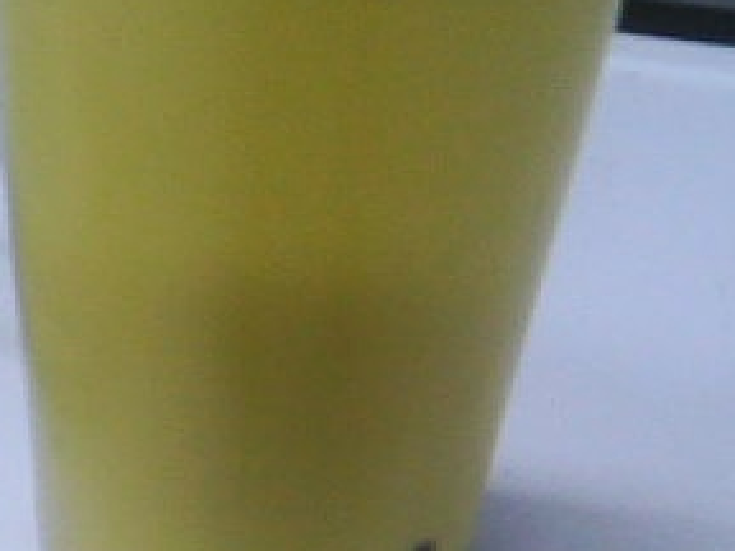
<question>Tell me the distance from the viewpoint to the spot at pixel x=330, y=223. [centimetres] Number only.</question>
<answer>11.8</answer>
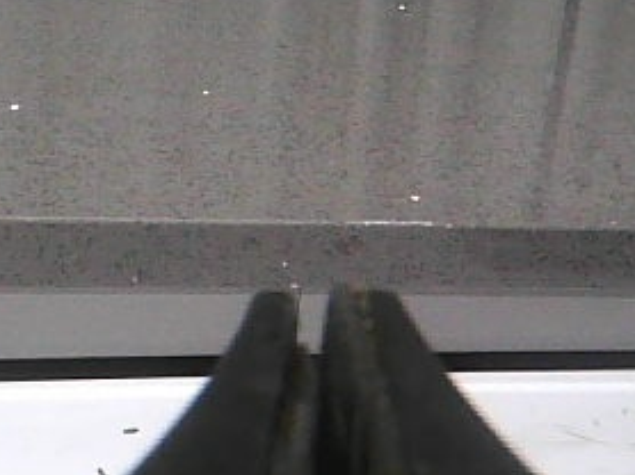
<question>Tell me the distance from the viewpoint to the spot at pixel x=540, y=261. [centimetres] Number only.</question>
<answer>62.3</answer>
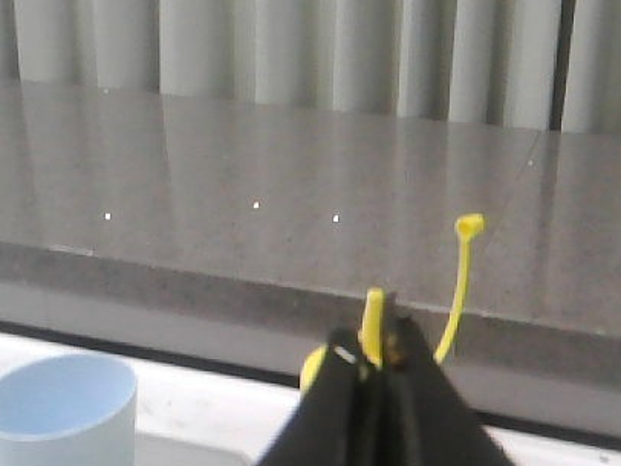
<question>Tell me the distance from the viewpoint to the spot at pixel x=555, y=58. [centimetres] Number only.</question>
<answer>107.3</answer>
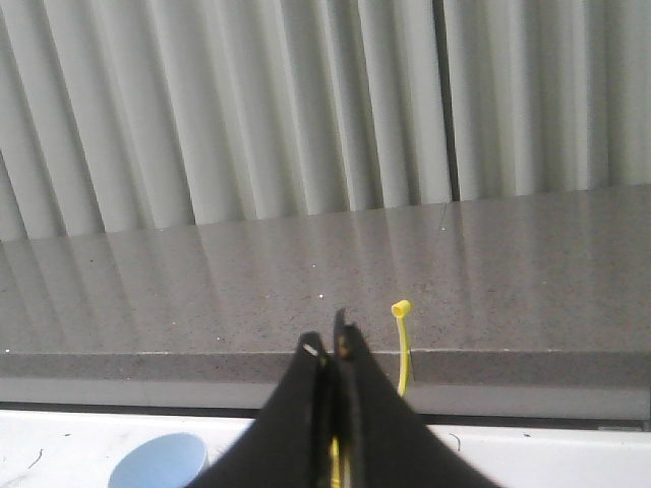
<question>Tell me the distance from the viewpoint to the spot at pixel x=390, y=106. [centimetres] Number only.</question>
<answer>110.2</answer>
